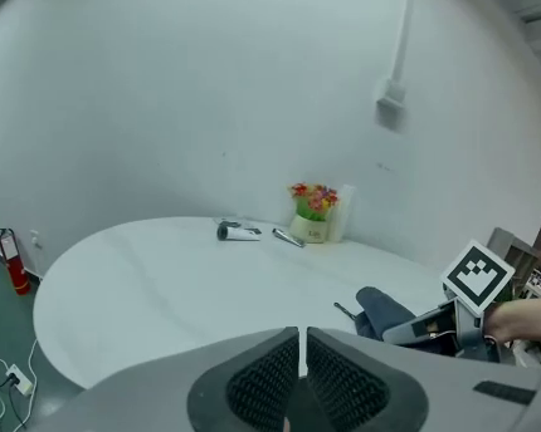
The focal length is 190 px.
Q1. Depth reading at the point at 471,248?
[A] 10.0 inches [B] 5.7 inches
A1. B

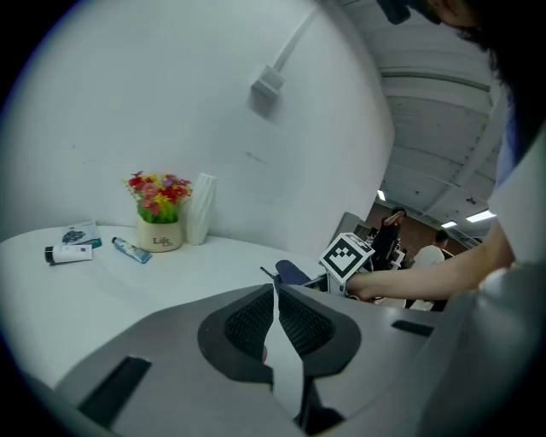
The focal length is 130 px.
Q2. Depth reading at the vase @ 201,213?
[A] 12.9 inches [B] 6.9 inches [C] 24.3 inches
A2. A

